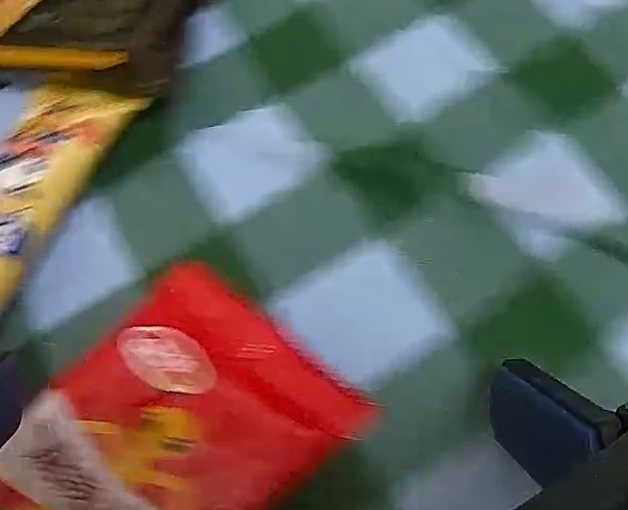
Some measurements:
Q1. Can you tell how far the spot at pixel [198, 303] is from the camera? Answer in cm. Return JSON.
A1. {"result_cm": 15.9}

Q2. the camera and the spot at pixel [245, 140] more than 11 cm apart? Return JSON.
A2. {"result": true}

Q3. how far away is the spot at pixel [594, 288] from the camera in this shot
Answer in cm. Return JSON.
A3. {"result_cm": 14.5}

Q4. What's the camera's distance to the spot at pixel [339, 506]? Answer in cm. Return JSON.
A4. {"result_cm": 13.7}

